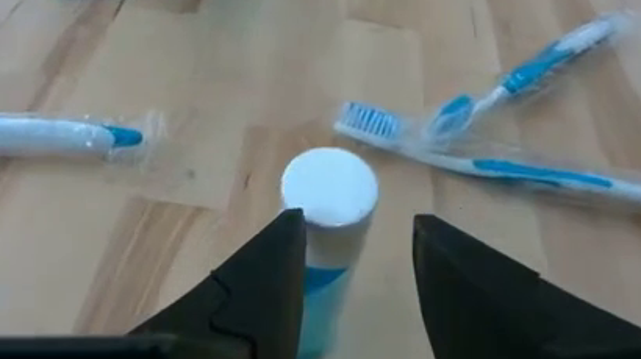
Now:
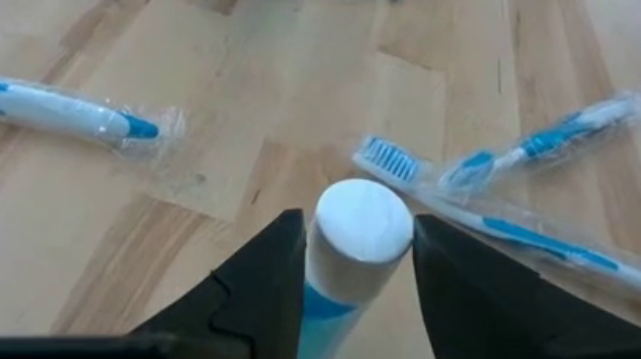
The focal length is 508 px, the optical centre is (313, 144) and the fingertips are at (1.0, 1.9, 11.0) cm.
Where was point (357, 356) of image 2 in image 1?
[360, 317]
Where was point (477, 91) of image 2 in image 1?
[451, 40]
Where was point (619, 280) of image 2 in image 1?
[617, 197]
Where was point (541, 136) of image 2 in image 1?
[521, 71]
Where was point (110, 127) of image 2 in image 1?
[95, 141]
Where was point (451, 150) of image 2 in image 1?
[431, 102]
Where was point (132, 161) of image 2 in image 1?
[121, 169]
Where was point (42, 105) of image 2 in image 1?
[28, 132]
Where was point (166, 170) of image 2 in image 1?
[156, 172]
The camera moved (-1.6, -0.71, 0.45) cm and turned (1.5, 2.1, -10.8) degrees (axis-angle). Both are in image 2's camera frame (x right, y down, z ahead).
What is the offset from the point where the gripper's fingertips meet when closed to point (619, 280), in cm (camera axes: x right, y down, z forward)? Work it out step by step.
In image 1: (617, 197)
Lens distortion: small
With the camera's turn undone = (617, 197) rotated by (-1.5, -2.1, 10.8) degrees = (577, 263)
Parallax in x = 577 − 619 = -42 px
Pixels from centre = 577 − 313 = 264 px
Depth = (focal length × move right − pixels from centre × move ahead) / parallax = (508 × (-1.6) − 264 × 0.45) / (-42) = (-812.8 − 118.8) / (-42) = -931.6 / (-42) = 22.2 cm
Right of the camera = (x − centre x) × depth / focal length = (619 − 313) × 22.2 / 508 = 13.4 cm
Down from the camera = (y − centre y) × depth / focal length = (280 − 144) × 22.2 / 508 = 5.9 cm
From the fingertips = (right, down, depth) − fingertips = (13.4, 5.9, 22.2) − (1.0, 1.9, 11.0) = (12.4, 4.0, 11.2) cm
Between the fingers? no
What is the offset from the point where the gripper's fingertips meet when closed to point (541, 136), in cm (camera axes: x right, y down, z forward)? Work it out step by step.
In image 1: (521, 71)
Lens distortion: small
With the camera's turn undone = (521, 71) rotated by (-1.5, -2.1, 10.8) degrees = (508, 123)
Parallax in x = 508 − 541 = -33 px
Pixels from centre = 508 − 313 = 195 px
Depth = (focal length × move right − pixels from centre × move ahead) / parallax = (508 × (-1.6) − 195 × 0.45) / (-33) = (-812.8 − 87.75) / (-33) = -900.55 / (-33) = 27.3 cm
Right of the camera = (x − centre x) × depth / focal length = (541 − 313) × 27.3 / 508 = 12.3 cm
Down from the camera = (y − centre y) × depth / focal length = (136 − 144) × 27.3 / 508 = -0.4 cm
From the fingertips = (right, down, depth) − fingertips = (12.3, -0.4, 27.3) − (1.0, 1.9, 11.0) = (11.3, -2.3, 16.3) cm
Between the fingers? no
